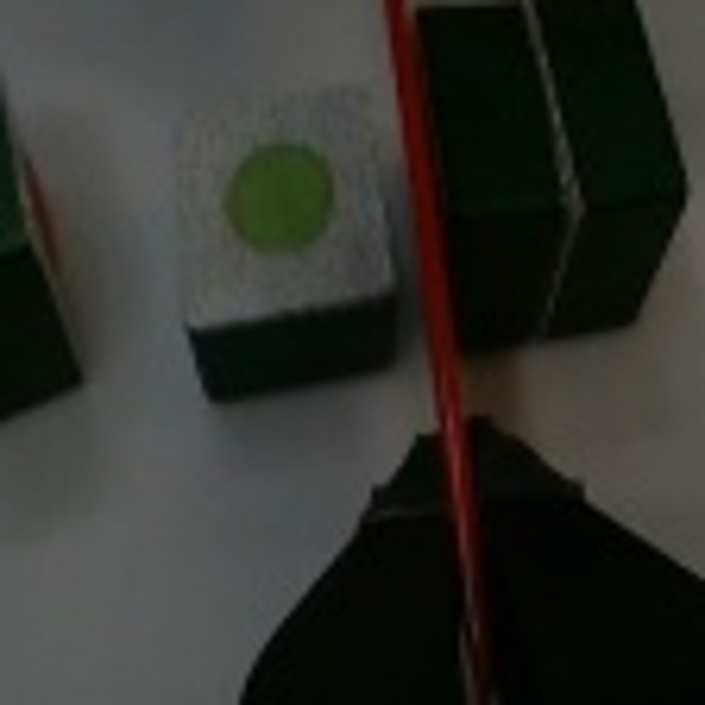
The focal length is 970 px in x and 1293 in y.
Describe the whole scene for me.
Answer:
In a dimly lit view, several dark blocks rest on a pale surface, and one of them has a light grey top with a green circle on it. A long, thin red strip runs from the top of the view to the bottom, passing in front of a black shape at the lower edge. Another dark block is only partly visible at the left edge.
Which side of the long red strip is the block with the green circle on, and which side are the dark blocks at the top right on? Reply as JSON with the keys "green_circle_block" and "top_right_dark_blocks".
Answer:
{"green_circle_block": "left", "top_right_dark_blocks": "right"}
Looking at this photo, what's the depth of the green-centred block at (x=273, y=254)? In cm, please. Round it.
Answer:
About 16 cm
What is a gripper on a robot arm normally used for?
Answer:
It is used for grasping, holding and moving objects.
